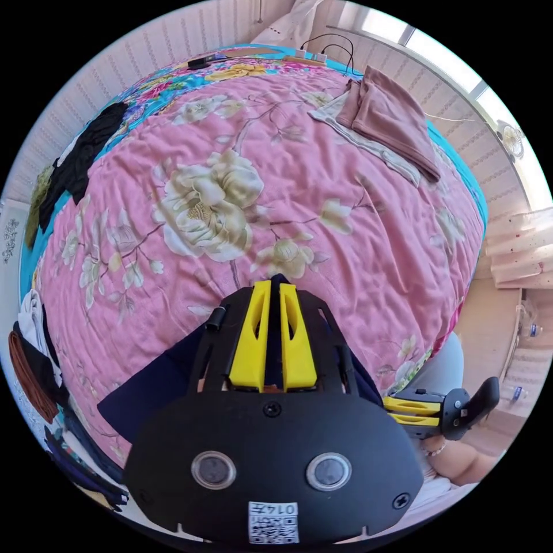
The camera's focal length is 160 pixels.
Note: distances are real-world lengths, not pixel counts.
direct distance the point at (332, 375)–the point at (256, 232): 17 centimetres
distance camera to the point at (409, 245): 19 centimetres
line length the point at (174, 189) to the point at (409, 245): 35 centimetres
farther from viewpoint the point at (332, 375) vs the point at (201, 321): the point at (201, 321)
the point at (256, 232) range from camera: 19 centimetres
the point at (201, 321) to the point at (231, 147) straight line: 25 centimetres
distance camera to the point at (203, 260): 18 centimetres
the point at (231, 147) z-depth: 19 centimetres
